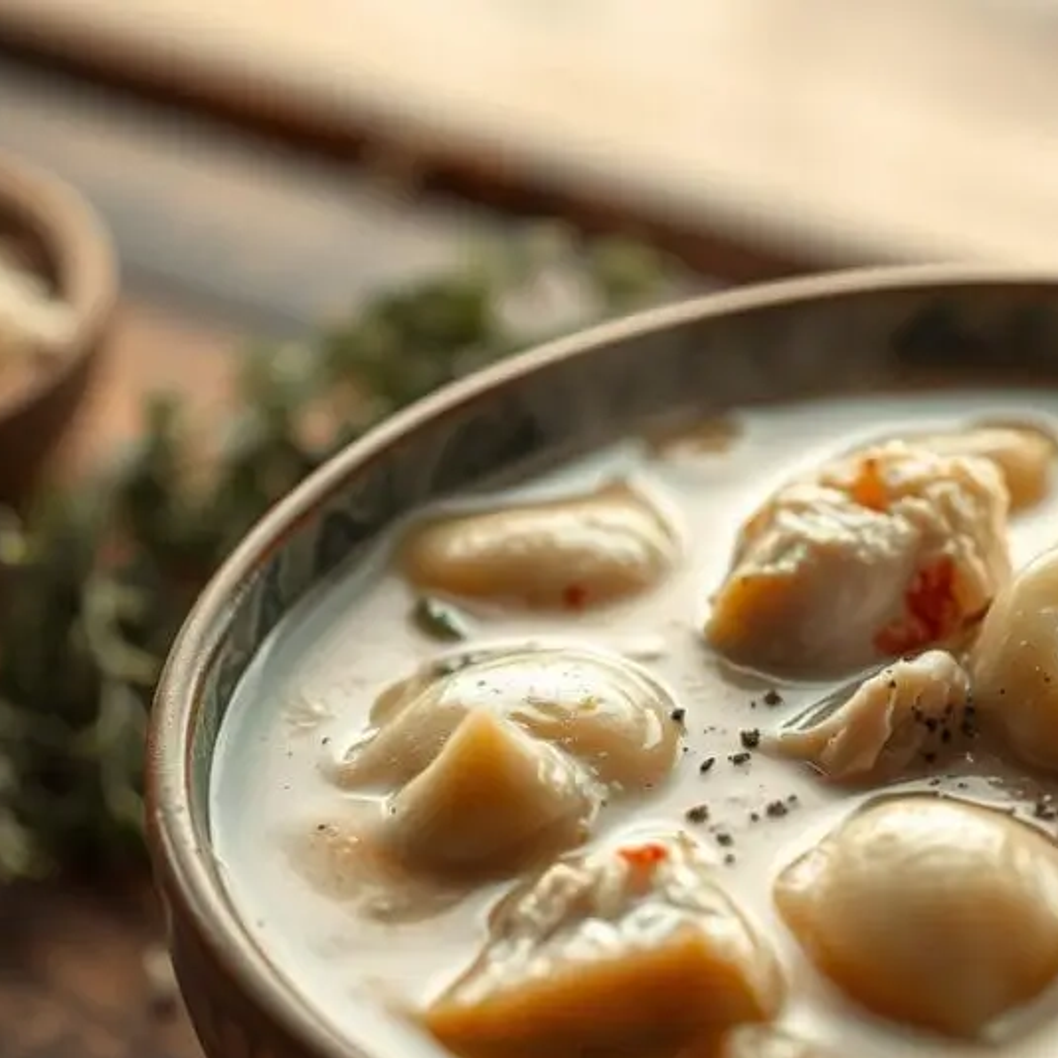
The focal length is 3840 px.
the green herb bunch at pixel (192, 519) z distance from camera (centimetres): 52
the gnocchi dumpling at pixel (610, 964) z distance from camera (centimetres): 36
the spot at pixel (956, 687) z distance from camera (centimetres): 38
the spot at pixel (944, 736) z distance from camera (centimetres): 38
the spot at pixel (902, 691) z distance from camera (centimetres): 38
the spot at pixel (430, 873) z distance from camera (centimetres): 38
